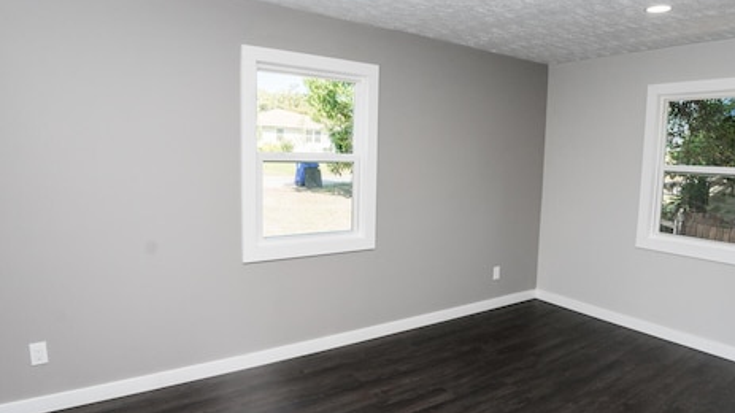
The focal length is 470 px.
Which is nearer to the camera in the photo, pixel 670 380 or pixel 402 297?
pixel 670 380

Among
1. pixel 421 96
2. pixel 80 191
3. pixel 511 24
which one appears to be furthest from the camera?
pixel 421 96

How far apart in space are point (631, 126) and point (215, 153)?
3.51 metres

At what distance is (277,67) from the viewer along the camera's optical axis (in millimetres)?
3313

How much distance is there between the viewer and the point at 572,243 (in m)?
4.65

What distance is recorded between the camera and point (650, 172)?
4004 millimetres

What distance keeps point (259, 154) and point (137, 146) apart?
0.76 metres

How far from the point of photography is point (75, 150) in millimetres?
2721

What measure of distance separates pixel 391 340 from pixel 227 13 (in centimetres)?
267

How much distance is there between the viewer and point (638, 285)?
412cm

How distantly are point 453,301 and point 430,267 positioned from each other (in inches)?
17.6

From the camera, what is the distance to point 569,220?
15.3ft

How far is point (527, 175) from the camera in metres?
4.76

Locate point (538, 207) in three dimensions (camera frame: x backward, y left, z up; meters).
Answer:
(-4.90, -1.82, -0.01)

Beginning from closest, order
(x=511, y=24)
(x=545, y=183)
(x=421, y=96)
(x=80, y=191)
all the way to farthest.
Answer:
(x=80, y=191)
(x=511, y=24)
(x=421, y=96)
(x=545, y=183)

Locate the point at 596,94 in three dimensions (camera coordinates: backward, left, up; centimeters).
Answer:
(-437, -217, 106)

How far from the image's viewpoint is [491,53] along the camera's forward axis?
14.1 ft

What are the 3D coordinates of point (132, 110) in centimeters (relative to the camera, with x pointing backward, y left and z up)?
(-284, 136, 56)

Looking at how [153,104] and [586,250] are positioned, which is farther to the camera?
[586,250]

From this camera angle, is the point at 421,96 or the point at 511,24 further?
the point at 421,96

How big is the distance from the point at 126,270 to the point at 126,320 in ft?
0.98

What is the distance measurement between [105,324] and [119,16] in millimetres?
1775

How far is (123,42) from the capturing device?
2.78m
